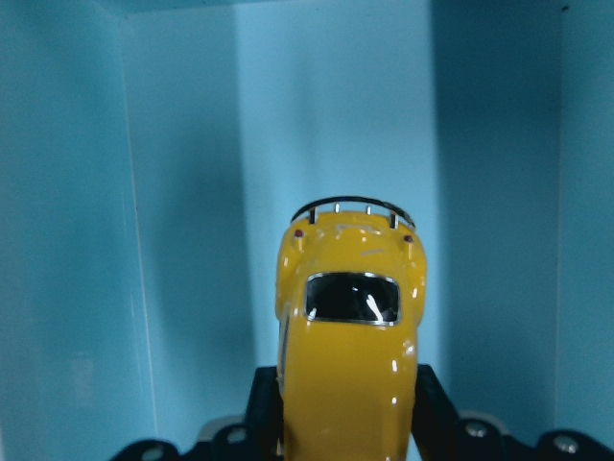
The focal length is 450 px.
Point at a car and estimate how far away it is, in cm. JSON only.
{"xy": [350, 295], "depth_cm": 12.6}
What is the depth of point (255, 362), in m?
0.24
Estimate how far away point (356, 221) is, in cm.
14.3
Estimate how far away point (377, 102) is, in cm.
22.0
